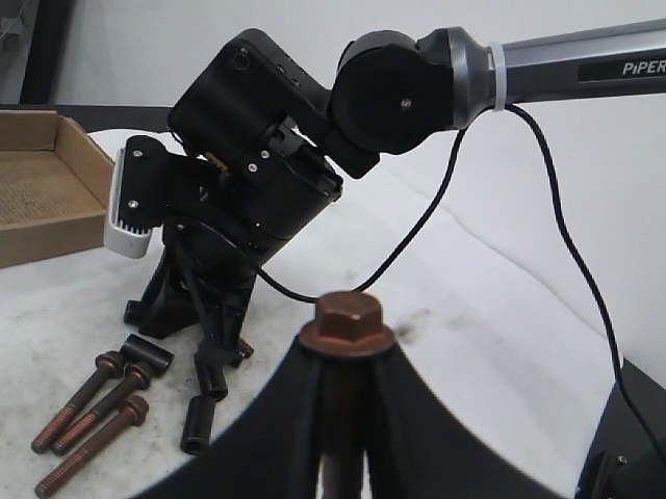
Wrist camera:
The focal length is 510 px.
### What's the depth of pixel column 513, row 131 in this frame in cm?
72.0 centimeters

### How far does pixel column 61, row 128 lie from the point of view of this shot in cm?
50.8 centimeters

### Can you tell me whether pixel column 283, row 456 or the rusty bolt at column 347, row 321 is closer to the camera?
Pixel column 283, row 456

### From the camera, how far is pixel column 91, row 153 in cm?
49.1 centimeters

### If I drew a straight line from pixel column 176, row 373 to the rusty bolt at column 347, row 321, how long would it be in cm?
30.8 centimeters

### I wonder if pixel column 176, row 373 is further away from the camera than pixel column 318, row 231.
No

### What's the 3D distance pixel column 199, row 449 to pixel column 318, row 231 in cm?
33.6 centimeters

### Checking: how far is pixel column 91, row 153 from pixel column 513, row 131 in cm?
53.6 centimeters

